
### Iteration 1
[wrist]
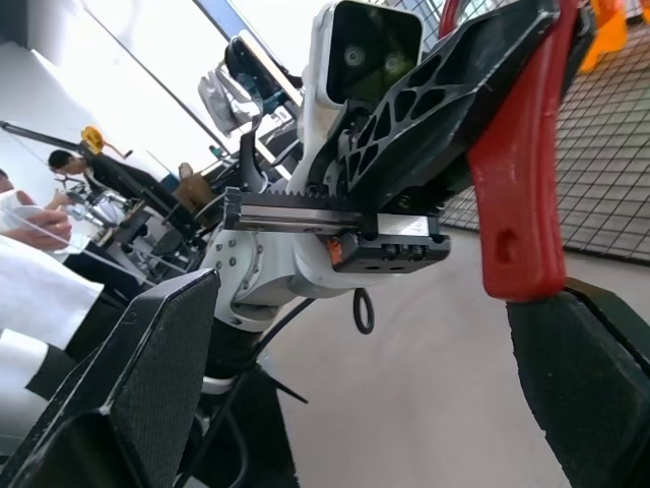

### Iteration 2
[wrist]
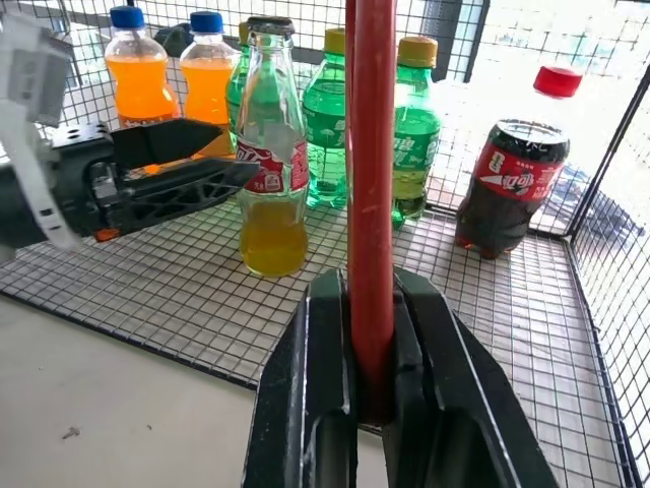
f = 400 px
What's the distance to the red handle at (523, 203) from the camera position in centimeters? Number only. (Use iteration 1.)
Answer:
7.4
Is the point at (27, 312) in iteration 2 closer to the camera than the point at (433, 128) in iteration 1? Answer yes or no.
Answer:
no
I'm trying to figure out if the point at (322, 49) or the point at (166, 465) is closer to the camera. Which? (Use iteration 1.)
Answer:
point at (166, 465)
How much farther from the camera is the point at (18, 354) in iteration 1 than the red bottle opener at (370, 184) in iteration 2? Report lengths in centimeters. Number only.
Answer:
19.7
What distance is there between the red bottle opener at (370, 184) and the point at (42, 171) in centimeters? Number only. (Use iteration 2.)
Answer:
18.7
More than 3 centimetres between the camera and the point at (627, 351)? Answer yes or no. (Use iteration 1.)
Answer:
yes
